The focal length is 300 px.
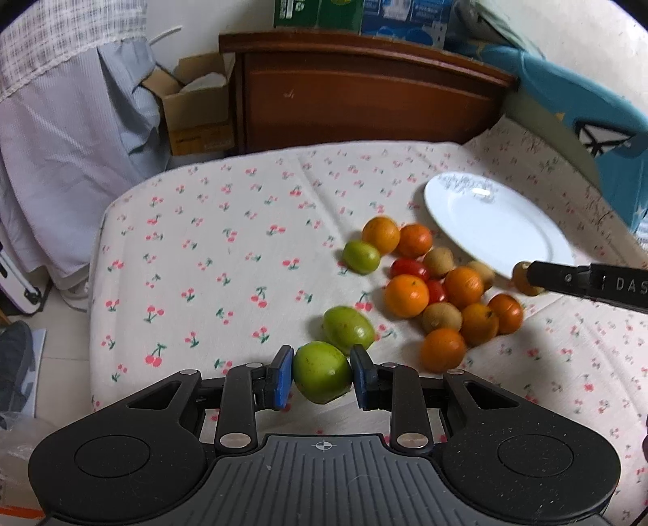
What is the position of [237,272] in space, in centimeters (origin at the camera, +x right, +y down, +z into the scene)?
(-7.0, -0.6, 23.7)

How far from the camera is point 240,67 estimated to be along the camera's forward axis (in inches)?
12.93

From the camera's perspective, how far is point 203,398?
8.9 centimetres

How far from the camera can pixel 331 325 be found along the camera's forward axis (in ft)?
0.630

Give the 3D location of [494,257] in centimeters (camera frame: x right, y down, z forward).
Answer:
(17.1, -2.3, 27.1)

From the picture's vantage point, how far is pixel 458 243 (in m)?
0.262

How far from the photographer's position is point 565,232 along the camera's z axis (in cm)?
34.0

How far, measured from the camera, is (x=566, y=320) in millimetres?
228

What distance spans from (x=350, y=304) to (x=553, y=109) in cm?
46.7

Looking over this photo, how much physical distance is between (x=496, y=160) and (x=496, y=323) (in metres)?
0.374

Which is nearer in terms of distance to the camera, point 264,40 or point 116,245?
point 116,245

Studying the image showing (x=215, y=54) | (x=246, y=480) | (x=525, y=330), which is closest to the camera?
(x=246, y=480)

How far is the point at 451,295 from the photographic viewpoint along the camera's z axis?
0.221 m

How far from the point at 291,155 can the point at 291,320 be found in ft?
0.814

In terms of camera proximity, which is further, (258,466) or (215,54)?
(215,54)

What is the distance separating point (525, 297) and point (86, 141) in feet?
2.127

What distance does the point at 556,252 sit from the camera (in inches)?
11.35

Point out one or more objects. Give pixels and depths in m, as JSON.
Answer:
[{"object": "wooden headboard", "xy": [364, 96], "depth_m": 0.394}, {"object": "cherry-print cloth", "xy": [227, 259], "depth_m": 0.246}, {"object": "cardboard box", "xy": [199, 117], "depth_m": 0.469}, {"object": "round green fruit", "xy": [322, 377], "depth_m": 0.127}, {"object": "plate", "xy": [498, 226], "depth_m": 0.314}]
